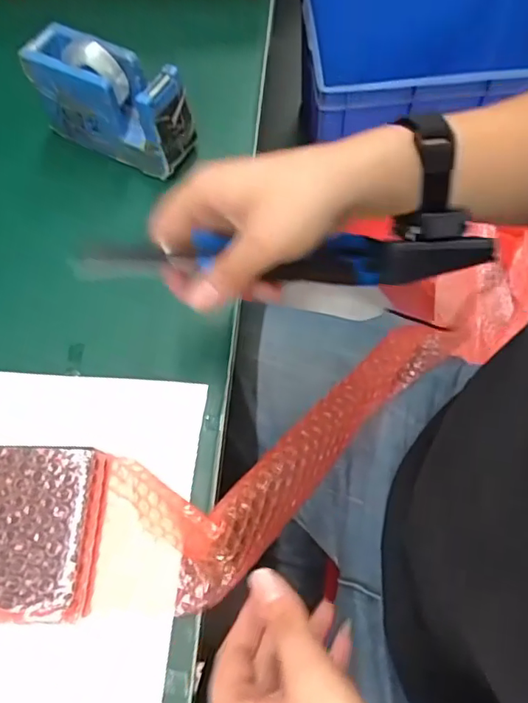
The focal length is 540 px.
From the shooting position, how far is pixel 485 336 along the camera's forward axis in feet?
3.47

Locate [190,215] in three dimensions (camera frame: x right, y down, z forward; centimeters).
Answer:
(-4.3, -8.0, 31.9)

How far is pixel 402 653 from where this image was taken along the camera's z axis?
1.186 feet

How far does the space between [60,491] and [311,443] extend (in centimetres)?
16.2

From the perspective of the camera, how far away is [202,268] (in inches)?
12.79

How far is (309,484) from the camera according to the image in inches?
14.20

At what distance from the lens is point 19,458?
34.1 cm

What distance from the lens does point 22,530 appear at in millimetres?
324

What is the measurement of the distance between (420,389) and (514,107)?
225 mm

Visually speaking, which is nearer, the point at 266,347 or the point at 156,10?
the point at 266,347

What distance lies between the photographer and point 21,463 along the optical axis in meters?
0.34

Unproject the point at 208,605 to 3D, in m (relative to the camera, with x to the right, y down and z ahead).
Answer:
(-0.032, 0.148, 0.318)

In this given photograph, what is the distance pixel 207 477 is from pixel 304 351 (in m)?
0.20

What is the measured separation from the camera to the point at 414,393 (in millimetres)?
467

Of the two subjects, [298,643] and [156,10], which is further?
[156,10]

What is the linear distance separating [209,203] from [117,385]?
0.15 metres

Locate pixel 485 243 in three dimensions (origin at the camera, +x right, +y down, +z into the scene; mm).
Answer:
(136, -66, 335)

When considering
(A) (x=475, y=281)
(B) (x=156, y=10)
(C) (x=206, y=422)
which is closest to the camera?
(C) (x=206, y=422)

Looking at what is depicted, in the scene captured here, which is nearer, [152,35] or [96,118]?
[96,118]

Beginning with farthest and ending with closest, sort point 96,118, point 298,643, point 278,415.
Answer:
point 278,415, point 96,118, point 298,643

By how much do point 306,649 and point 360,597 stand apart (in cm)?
20.1

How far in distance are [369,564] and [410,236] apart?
273mm

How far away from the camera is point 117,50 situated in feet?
1.41
